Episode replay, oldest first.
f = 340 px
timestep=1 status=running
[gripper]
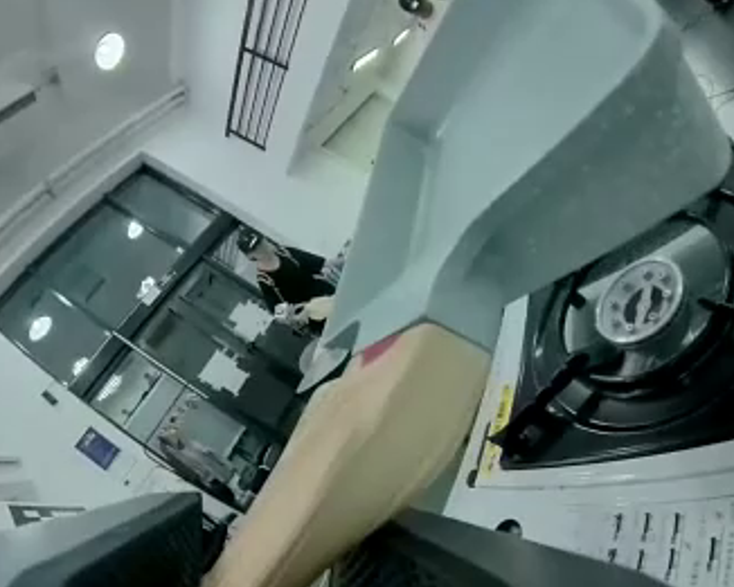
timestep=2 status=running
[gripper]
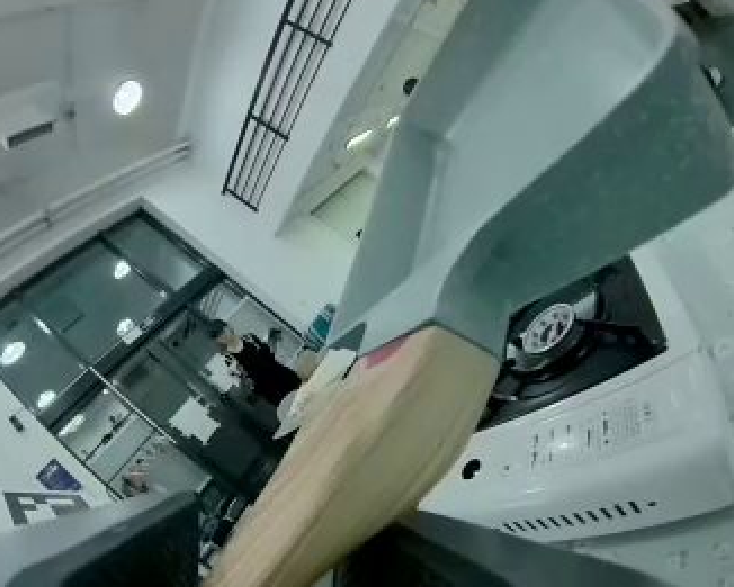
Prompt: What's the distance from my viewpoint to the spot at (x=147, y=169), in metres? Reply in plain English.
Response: It's 5.28 metres away.

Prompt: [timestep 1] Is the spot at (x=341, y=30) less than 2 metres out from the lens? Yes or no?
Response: No

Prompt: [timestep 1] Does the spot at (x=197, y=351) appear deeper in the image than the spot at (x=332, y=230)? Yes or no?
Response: No

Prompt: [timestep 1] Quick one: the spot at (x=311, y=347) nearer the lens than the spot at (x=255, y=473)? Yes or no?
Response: Yes

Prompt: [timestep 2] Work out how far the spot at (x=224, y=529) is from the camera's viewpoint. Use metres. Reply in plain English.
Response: Roughly 3.02 metres from the viewpoint.

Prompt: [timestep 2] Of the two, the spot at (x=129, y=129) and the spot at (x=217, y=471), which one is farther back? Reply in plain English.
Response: I think the spot at (x=129, y=129).

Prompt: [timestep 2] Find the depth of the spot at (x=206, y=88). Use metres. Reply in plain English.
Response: It's roughly 5.08 metres from the lens.

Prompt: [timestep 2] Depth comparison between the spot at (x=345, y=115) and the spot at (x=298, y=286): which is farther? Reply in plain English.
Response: The spot at (x=298, y=286) is further.

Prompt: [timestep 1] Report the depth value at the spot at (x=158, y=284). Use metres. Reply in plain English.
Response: That's 4.22 metres.

